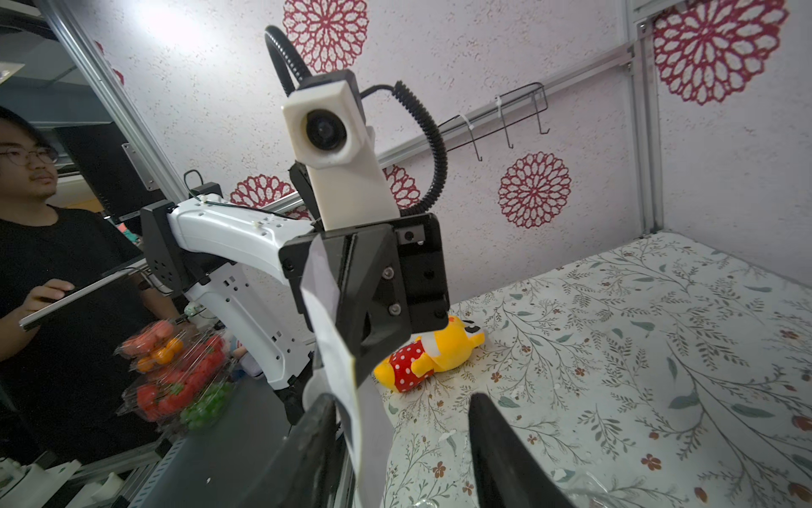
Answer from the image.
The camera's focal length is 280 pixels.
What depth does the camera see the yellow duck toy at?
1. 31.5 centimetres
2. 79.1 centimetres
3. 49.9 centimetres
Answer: 3. 49.9 centimetres
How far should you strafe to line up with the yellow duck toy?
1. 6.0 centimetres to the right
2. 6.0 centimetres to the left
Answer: 1. 6.0 centimetres to the right
